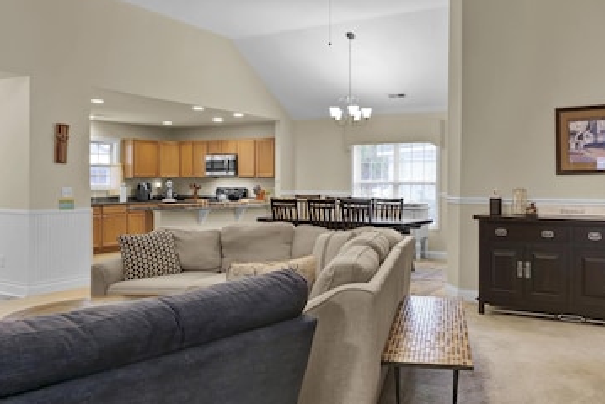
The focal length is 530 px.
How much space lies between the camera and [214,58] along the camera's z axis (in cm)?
801

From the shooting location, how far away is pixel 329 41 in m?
7.51

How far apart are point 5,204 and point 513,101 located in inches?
207

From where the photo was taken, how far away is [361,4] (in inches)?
250

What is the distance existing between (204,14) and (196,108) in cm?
146

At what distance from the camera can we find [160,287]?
4.08 meters

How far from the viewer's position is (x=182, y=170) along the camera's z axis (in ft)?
34.4

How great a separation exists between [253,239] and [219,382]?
10.5ft

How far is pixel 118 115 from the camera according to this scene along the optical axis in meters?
8.68

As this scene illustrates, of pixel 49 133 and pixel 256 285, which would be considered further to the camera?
pixel 49 133

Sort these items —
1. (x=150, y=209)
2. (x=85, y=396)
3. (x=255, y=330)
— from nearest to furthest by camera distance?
1. (x=85, y=396)
2. (x=255, y=330)
3. (x=150, y=209)

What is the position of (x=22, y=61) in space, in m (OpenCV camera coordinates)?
(-2.75, -1.42, 5.66)

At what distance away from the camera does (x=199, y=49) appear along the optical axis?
7752 mm

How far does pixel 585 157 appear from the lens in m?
4.42

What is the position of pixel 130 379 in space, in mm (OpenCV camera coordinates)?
(-374, 394, 1259)

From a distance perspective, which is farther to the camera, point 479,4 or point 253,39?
point 253,39

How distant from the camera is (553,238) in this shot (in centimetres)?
418

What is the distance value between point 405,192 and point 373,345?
22.0 feet

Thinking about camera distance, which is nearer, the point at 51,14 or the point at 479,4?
the point at 479,4

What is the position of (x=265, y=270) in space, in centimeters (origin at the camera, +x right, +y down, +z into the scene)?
(-20, 39, 316)

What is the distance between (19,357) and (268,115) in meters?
8.18

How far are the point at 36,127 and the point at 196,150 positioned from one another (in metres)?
4.60

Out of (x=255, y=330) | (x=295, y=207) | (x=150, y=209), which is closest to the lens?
(x=255, y=330)
